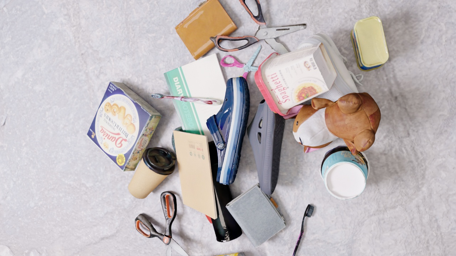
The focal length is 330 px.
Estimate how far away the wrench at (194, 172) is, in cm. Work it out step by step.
Edges: (179, 127), (214, 218)
True span across the line of sight: about 26.1 cm
Span in the image = sqrt((214 - 179)^2 + (218 - 127)^2) = 97 px
Depth = focal length * true span / span in the image = 330 * 26.1 / 97 = 88.8 cm
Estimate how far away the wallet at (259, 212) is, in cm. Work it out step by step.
Edges: (242, 193), (273, 236)
True span across the line of sight: about 13.0 cm
Span in the image = sqrt((273 - 242)^2 + (236 - 193)^2) = 53 px
Depth = focal length * true span / span in the image = 330 * 13.0 / 53 = 80.9 cm
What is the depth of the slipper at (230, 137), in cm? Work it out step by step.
Edges: (238, 76), (217, 181)
True span across the line of sight: about 25.1 cm
Span in the image = sqrt((238 - 217)^2 + (181 - 76)^2) = 107 px
Depth = focal length * true span / span in the image = 330 * 25.1 / 107 = 77.4 cm
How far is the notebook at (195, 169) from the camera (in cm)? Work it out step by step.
Edges: (190, 133), (200, 212)
True span across the line of sight: about 20.0 cm
Span in the image = sqrt((200 - 190)^2 + (212 - 133)^2) = 80 px
Depth = focal length * true span / span in the image = 330 * 20.0 / 80 = 82.5 cm
